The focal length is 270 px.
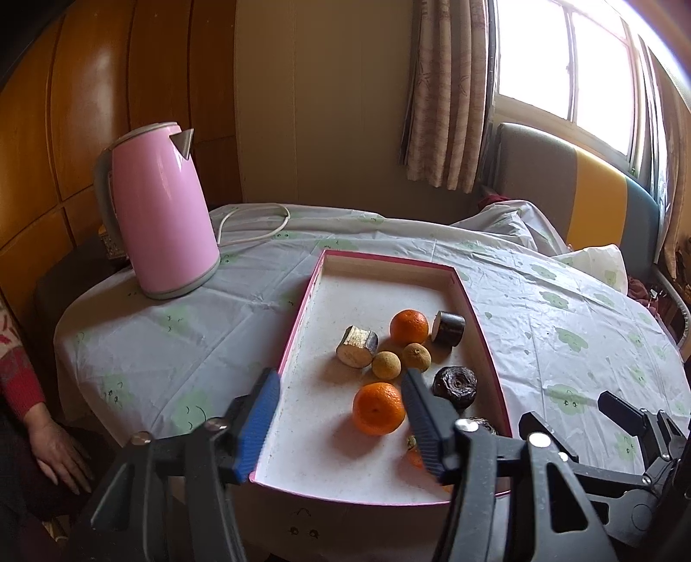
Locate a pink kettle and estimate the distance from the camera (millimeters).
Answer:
[162,215], 273 millimeters

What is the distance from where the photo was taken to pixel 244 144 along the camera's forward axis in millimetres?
1402

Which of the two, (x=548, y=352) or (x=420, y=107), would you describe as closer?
(x=548, y=352)

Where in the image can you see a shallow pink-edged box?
[302, 329]

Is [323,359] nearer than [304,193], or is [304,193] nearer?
[323,359]

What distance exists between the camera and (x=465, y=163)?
3.045ft

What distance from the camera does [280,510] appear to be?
145 mm

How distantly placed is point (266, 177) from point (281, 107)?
469 mm

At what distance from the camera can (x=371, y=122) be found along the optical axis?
1.111 meters

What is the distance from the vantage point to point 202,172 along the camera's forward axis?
1224mm

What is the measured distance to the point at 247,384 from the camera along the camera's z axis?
226 millimetres

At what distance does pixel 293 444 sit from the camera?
0.594ft

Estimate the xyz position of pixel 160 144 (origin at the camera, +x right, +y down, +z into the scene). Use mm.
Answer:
(-217, -191, 225)

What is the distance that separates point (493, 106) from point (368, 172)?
743 mm

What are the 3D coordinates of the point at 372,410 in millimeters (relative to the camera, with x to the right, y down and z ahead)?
(23, 78, 178)

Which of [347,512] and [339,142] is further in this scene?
[339,142]

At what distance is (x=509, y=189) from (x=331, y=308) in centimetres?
101.8

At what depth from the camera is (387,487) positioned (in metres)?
0.156

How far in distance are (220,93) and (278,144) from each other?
1.697 feet
